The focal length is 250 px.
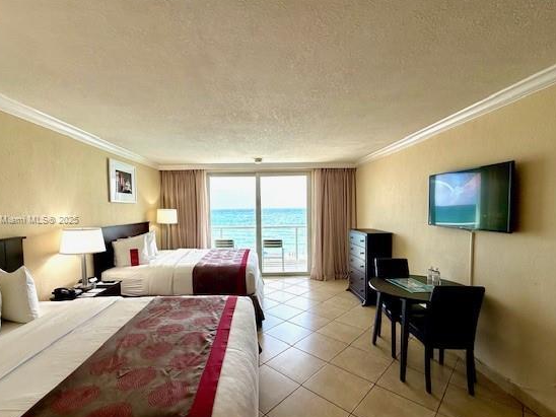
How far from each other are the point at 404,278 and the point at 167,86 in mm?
2904

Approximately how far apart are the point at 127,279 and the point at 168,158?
226 cm

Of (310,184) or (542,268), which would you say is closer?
(542,268)

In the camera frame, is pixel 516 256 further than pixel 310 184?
No

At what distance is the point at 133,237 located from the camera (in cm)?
351

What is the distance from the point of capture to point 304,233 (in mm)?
5563

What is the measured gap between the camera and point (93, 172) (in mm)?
3044

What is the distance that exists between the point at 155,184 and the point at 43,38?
12.5 ft

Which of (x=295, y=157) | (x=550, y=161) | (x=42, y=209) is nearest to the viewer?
(x=550, y=161)

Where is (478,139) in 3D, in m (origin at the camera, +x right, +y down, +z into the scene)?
(1.81, -0.62, 2.44)

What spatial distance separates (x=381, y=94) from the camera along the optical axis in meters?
2.10

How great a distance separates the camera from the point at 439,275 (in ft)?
8.86

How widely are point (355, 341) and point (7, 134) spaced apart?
3.83 meters

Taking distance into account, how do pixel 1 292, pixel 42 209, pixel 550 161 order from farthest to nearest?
pixel 42 209
pixel 550 161
pixel 1 292

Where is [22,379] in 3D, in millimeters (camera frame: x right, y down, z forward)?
(-1196, 803, 1045)

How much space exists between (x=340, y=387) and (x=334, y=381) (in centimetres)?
7

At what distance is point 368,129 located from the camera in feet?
9.88

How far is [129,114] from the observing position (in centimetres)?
230

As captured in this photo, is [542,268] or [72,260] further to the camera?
[72,260]

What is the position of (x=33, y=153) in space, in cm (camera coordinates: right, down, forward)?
(-228, -51, 219)

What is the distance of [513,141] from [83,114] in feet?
12.2

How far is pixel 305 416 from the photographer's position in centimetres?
174

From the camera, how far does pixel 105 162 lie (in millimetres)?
3289
